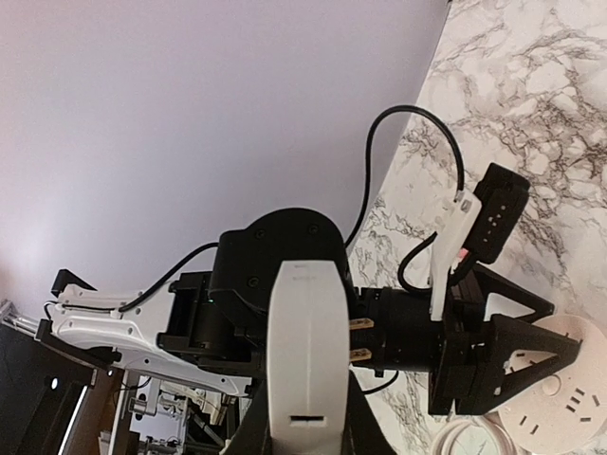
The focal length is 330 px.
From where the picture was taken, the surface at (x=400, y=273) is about 9.0 inches away.
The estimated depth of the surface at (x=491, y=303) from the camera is 10.4 inches.
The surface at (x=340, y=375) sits 2.4 inches from the camera.
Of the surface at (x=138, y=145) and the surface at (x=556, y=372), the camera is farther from the surface at (x=138, y=145).
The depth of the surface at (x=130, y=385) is 29.8 inches.
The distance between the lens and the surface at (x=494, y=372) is 5.8 inches.
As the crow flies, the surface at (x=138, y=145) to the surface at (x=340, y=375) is 22.8 inches.
